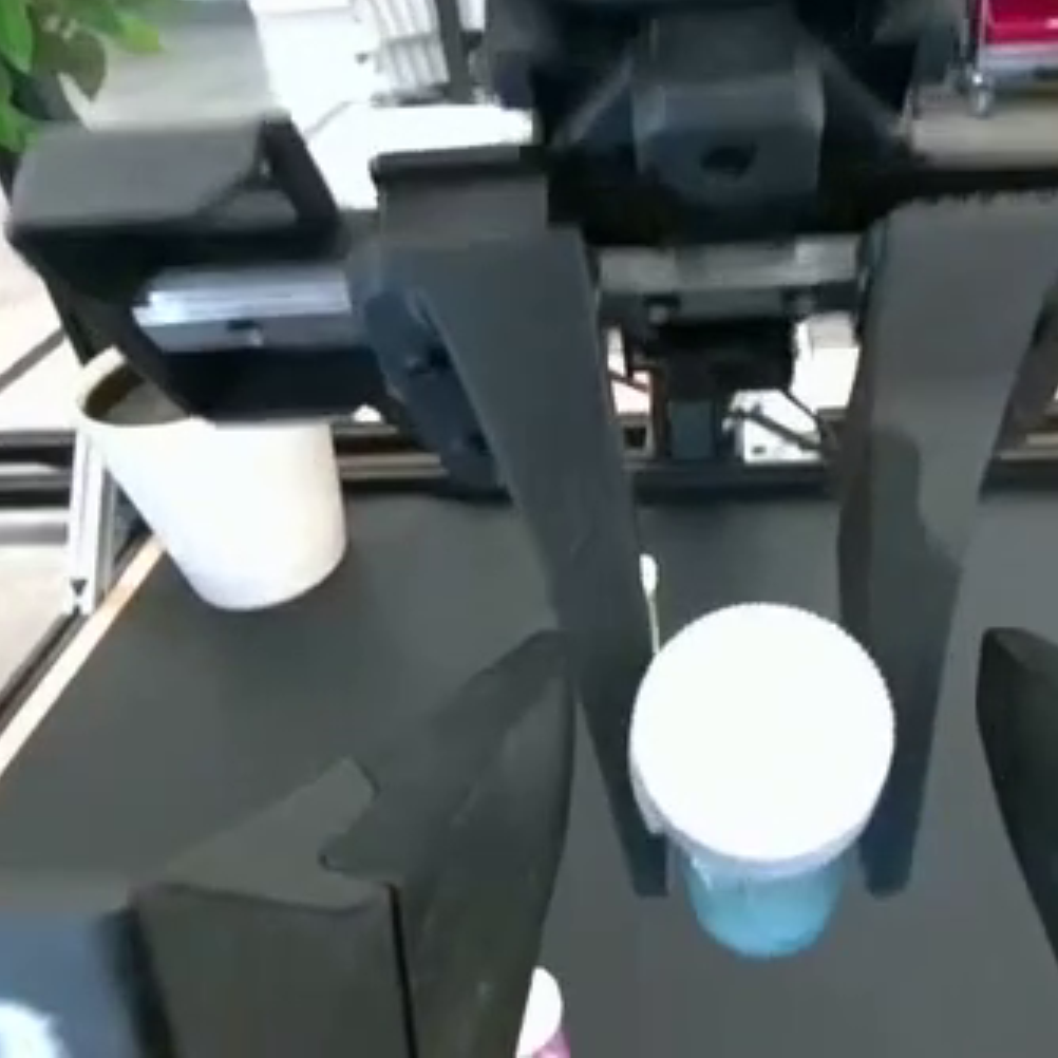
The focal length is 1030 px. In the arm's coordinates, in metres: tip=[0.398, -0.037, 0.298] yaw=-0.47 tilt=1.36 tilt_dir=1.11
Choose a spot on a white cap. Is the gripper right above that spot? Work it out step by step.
White cap: at (758, 723)
Spot straight below the gripper: (774, 680)
Offset right in the image ≈ -0.002 m
Offset up in the image ≈ -0.003 m
Image right, in the arm's axes = (cos(yaw), sin(yaw)) = (cos(-0.47), sin(-0.47)) = (0.892, -0.453)
Image up, in the arm's axes = (-sin(yaw), cos(yaw)) = (0.453, 0.892)
Move = offset right × image right + offset up × image up = -0.002 × (0.892, -0.453) + (-0.003) × (0.453, 0.892) = (-0.003, -0.002) m
New position = tip + move = (0.398, -0.037) + (-0.003, -0.002) = (0.395, -0.039) m
Length of the move = √((-0.003)² + (-0.002)²) = 0.004 m
Lined up (within 0.02 m)? 0.004 < 0.02, so yes
